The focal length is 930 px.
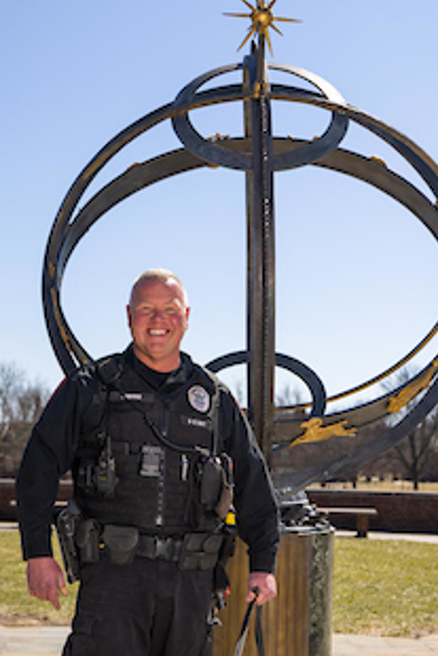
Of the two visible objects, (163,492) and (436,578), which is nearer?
(163,492)

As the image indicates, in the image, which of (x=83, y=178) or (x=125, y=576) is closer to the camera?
(x=125, y=576)

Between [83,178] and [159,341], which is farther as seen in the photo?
[83,178]

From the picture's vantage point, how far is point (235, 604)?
13.3 feet

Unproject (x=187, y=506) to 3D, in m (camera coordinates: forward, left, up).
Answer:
(3.32, 0.11, -0.65)

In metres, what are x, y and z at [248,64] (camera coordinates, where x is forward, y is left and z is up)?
(4.64, -0.13, 1.24)

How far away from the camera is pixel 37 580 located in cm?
316

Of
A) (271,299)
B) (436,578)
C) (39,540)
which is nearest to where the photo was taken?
(39,540)

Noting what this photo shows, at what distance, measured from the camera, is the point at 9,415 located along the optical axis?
7042cm

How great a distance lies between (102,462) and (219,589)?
0.69 meters

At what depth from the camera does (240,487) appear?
3.57 m

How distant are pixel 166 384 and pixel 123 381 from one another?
0.16m

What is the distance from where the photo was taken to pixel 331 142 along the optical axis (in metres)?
4.84

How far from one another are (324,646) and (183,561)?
1.26m

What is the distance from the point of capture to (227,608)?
13.4 feet

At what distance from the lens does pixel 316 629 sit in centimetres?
414

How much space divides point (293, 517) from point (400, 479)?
64.3 m

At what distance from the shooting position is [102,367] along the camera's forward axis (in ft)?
11.1

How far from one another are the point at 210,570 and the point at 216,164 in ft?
7.92

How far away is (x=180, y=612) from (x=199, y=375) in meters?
0.89

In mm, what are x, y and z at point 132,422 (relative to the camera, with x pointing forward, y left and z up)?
(3353, 314, -341)

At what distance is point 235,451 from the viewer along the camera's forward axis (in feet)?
11.7

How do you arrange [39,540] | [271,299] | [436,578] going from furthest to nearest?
[436,578] → [271,299] → [39,540]
